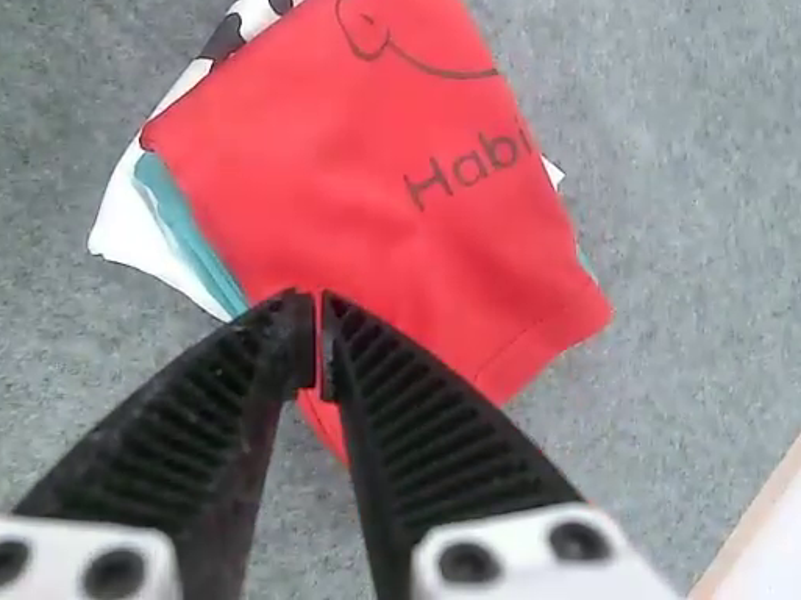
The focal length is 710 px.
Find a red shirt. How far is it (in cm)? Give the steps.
Pixel: (355, 158)
Edges: (273, 27), (519, 390)
Size in pixels = sqrt((519 - 273)^2 + (390 - 27)^2) = 439 px
True size ≈ 17.8 cm
Depth = focal length * true size / size in pixels = 710 * 17.8 / 439 = 28.8 cm
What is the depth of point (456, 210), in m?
0.292
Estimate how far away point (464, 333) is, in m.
0.296
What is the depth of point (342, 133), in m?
0.262
